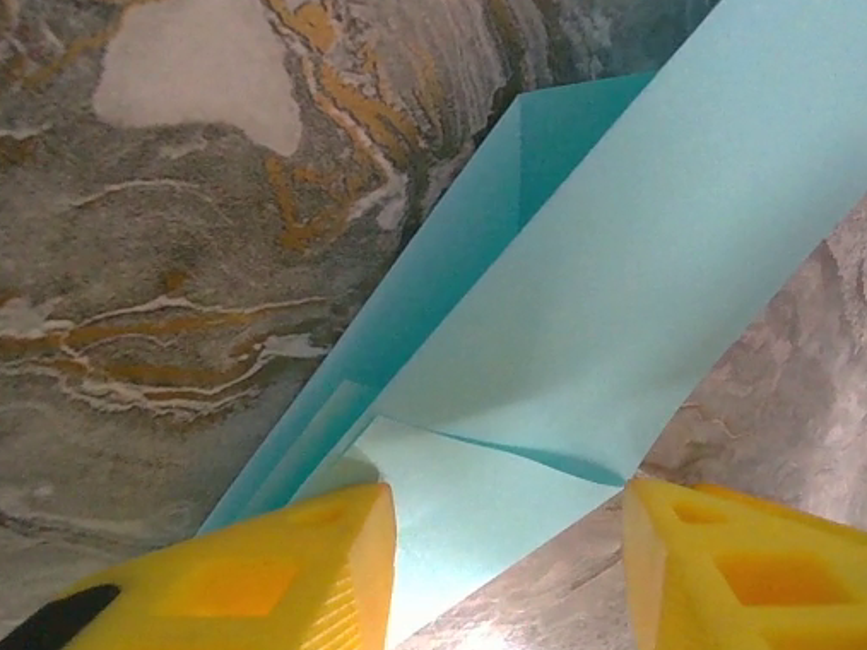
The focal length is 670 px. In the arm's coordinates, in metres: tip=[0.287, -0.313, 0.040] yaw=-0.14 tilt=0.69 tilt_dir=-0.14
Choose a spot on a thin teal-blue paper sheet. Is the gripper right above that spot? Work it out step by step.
Thin teal-blue paper sheet: pixel (630, 214)
Spot straight below the gripper: (435, 453)
Offset right in the picture ≈ 0.036 m
Offset up in the picture ≈ 0.032 m
Picture right, in the arm's axes = (cos(yaw), sin(yaw)) = (cos(-0.14), sin(-0.14)) = (0.990, -0.140)
Picture up, in the arm's axes = (-sin(yaw), cos(yaw)) = (0.140, 0.990)
Move = offset right × picture right + offset up × picture up = 0.036 × (0.990, -0.140) + 0.032 × (0.140, 0.990) = (0.040, 0.027) m
Goal = tip + move = (0.287, -0.313) + (0.040, 0.027) = (0.327, -0.286) m
Length of the move = √(0.040² + 0.027²) = 0.048 m
Lined up (within 0.02 m)? 0.048 ≥ 0.02, so no
